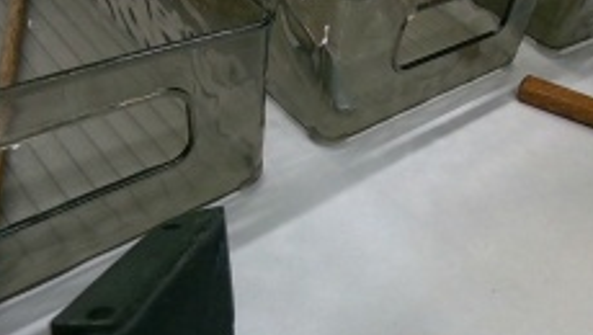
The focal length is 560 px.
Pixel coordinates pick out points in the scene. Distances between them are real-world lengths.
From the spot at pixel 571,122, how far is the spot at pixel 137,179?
approx 22.5 cm
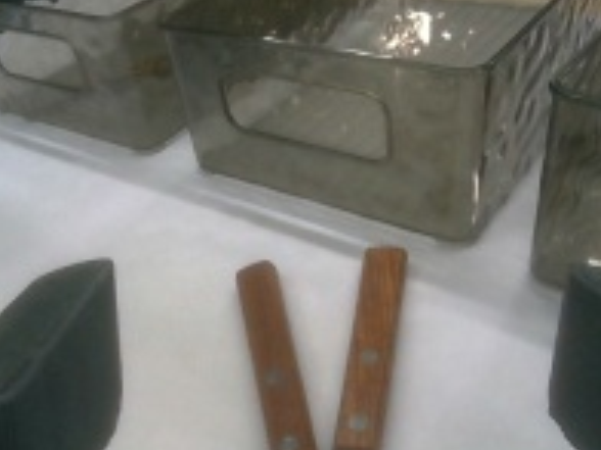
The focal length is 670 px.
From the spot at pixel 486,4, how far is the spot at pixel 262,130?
approx 24.2 cm
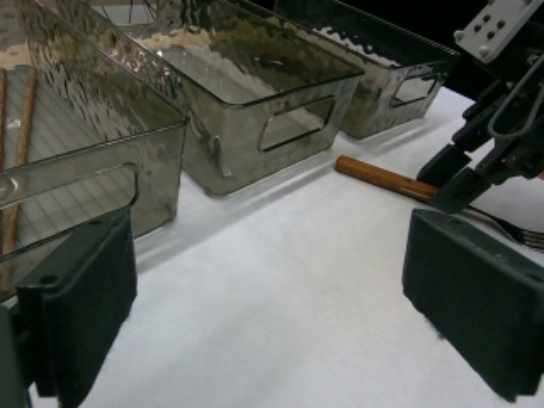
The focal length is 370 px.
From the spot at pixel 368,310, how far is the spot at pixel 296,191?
approx 10.9 cm
